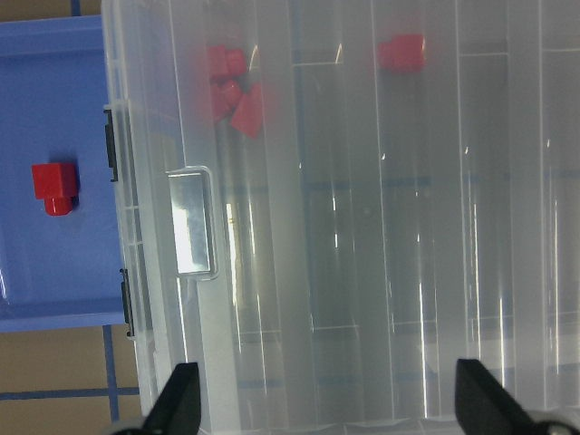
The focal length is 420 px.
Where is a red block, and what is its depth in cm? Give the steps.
Pixel: (55, 178)
Edge pixels: (53, 163), (57, 215)
Span in the image = √((57 − 53)² + (215 − 163)²) = 52 px
Actual span ≈ 5.7 cm
Distance from the camera = focal length × actual span / span in the image = 420 × 5.7 / 52 = 46.0 cm
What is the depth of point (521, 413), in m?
0.111
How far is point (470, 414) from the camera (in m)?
0.132
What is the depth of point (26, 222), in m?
0.481
